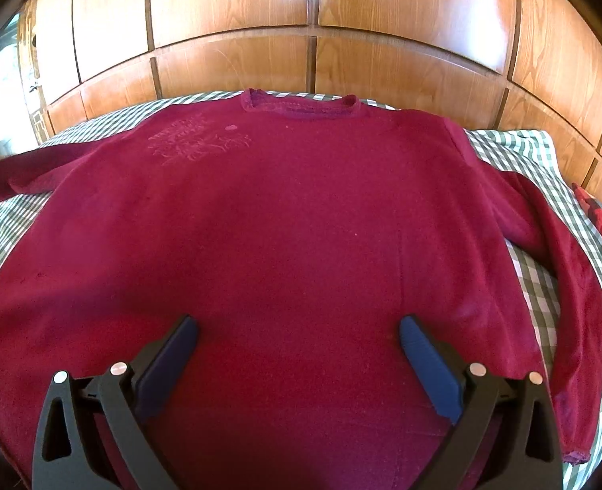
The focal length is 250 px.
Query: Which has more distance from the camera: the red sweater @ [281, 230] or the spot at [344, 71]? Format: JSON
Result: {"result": "spot at [344, 71]"}
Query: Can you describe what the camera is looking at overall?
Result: A long-sleeved garment is spread out on a checked cloth, with its sleeves reaching out to both sides. Behind it is a panelled wooden surface, and two gripper fingers reach in from the bottom of the view.
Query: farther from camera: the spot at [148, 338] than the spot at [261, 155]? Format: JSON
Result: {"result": false}
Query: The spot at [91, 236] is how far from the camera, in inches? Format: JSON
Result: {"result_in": 5.2}
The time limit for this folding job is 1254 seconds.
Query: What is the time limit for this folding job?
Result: 1254 seconds
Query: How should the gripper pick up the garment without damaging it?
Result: Pinch a fold of the fabric gently and lift slowly so it doesn't snag or stretch.
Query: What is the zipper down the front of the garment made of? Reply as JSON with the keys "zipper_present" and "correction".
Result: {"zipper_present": false, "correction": "The garment has no visible zipper; its front is plain fabric with a small decorative design near one shoulder."}
